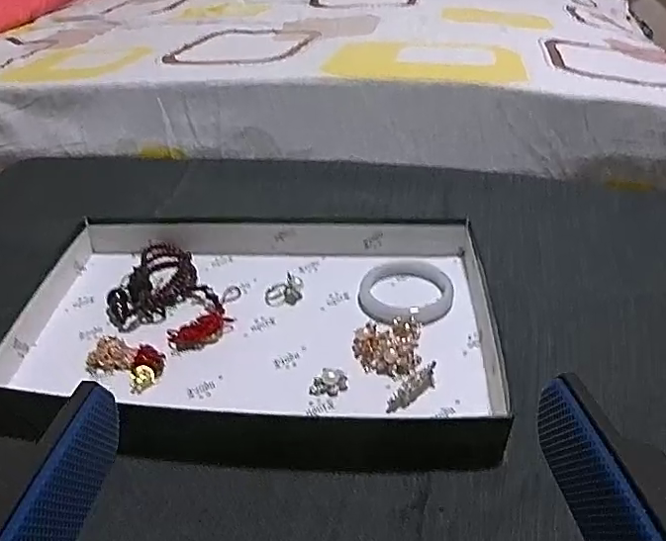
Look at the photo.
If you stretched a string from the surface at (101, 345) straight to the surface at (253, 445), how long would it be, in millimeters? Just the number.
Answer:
143
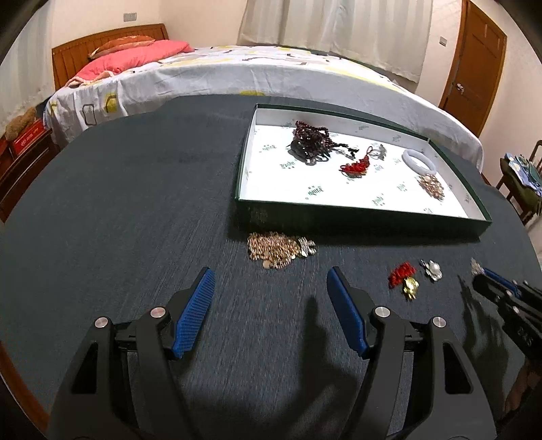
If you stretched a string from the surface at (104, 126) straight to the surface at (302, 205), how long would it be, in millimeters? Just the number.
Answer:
450
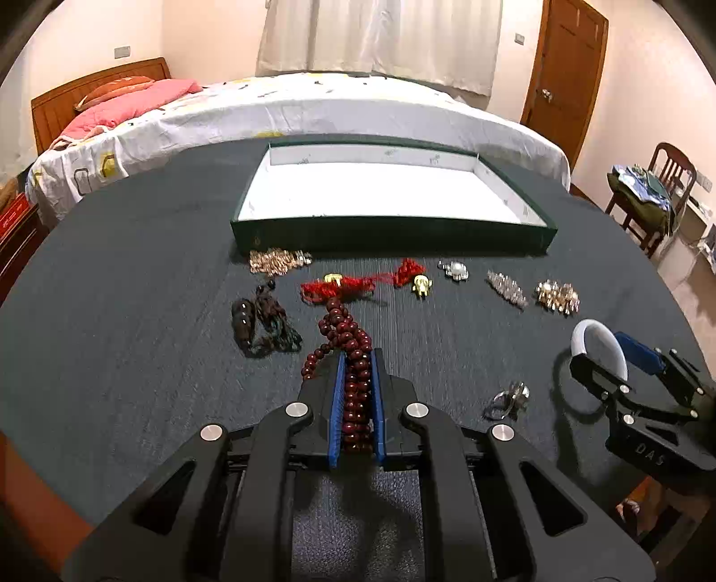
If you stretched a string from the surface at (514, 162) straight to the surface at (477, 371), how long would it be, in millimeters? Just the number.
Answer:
673
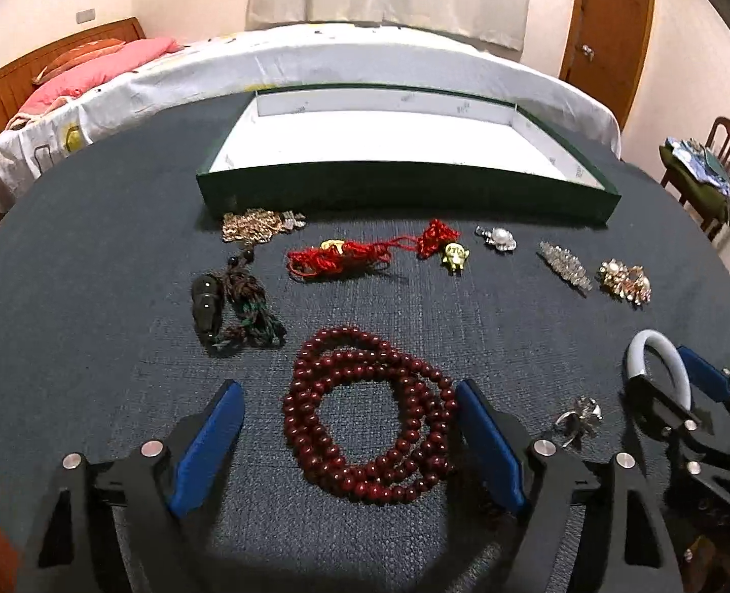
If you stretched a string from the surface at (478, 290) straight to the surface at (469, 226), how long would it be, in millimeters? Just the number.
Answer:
55
